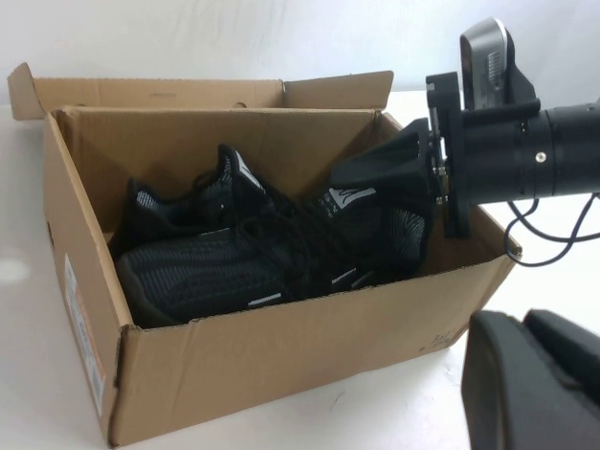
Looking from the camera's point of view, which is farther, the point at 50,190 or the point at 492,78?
the point at 50,190

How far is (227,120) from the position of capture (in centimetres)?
50.3

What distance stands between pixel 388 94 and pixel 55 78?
1.134 ft

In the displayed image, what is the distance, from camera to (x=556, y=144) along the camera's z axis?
0.350 m

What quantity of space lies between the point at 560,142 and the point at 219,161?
250 millimetres

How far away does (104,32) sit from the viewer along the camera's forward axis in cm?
63.4

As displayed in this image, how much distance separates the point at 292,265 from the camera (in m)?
0.431

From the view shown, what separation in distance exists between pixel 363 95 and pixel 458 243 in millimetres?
201

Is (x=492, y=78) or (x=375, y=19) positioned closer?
(x=492, y=78)

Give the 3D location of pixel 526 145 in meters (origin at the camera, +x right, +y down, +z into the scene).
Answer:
(0.137, -0.048, 0.356)

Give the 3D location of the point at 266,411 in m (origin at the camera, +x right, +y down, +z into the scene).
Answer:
(-0.025, 0.140, 0.434)

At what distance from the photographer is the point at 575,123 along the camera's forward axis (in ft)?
1.145

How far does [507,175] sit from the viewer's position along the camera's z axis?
1.193 feet

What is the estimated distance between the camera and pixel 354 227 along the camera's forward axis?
17.61 inches

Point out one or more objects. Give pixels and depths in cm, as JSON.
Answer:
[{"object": "box", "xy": [278, 358], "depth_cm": 38.9}]

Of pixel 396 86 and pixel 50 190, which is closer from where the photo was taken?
pixel 50 190

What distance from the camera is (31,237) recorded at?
19.68 inches

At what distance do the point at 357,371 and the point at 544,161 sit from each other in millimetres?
228
